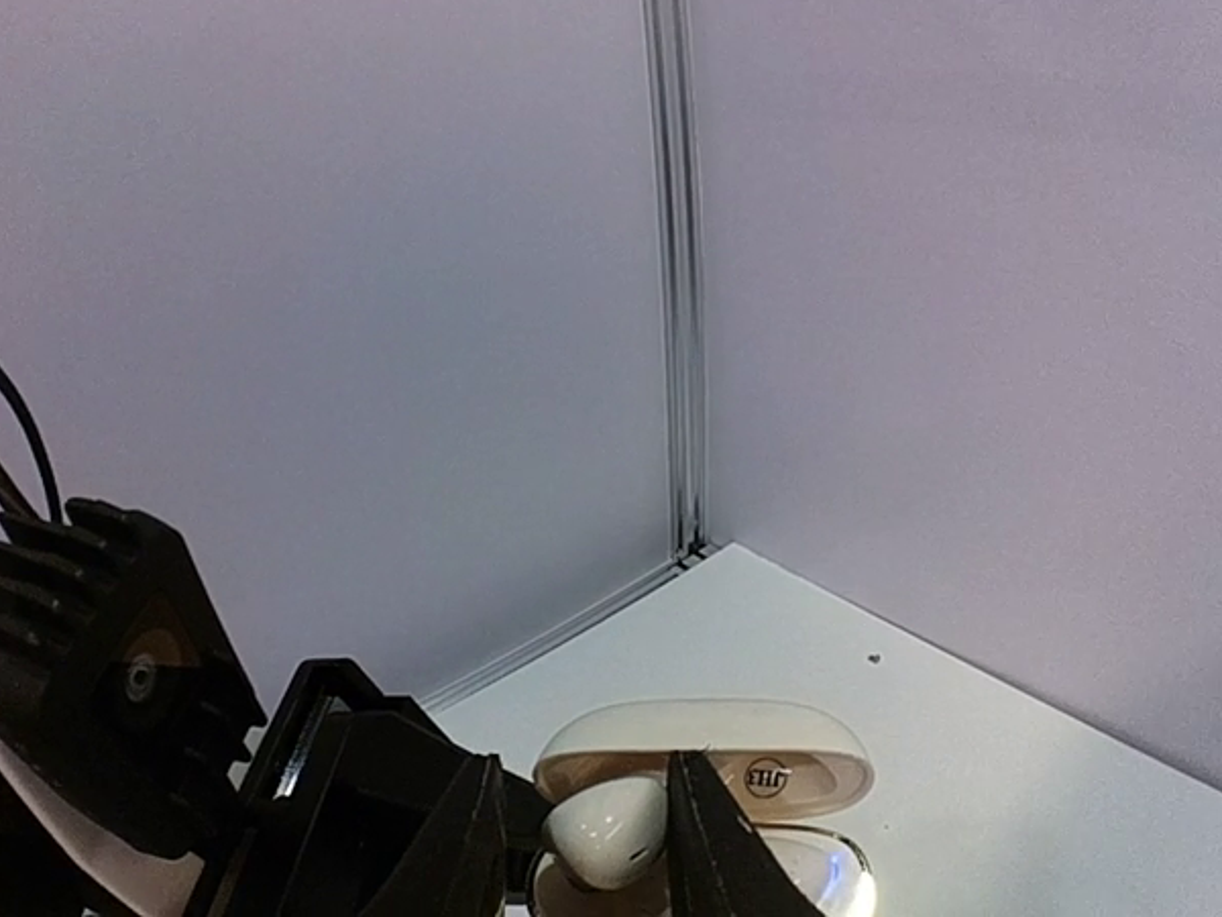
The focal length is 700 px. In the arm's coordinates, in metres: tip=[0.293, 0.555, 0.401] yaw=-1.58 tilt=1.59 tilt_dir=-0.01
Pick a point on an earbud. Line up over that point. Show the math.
Earbud: pixel (605, 834)
Spot straight below the gripper: (583, 784)
Error right in the picture ≈ 0.003 m
Error up in the picture ≈ -0.009 m
Picture right, in the arm's axes = (cos(yaw), sin(yaw)) = (cos(-1.58), sin(-1.58)) = (-0.009, -1.000)
Picture up, in the arm's axes = (-sin(yaw), cos(yaw)) = (1.000, -0.009)
Move = error right * picture right + error up * picture up = 0.003 * (-0.009, -1.000) + (-0.009) * (1.000, -0.009) = (-0.009, -0.003) m
Goal = tip + move = (0.293, 0.555) + (-0.009, -0.003) = (0.284, 0.552) m
Length of the move = sqrt((-0.009)^2 + (-0.003)^2) = 0.009 m
Already lined up (within 0.02 m)? 0.009 < 0.02, so yes
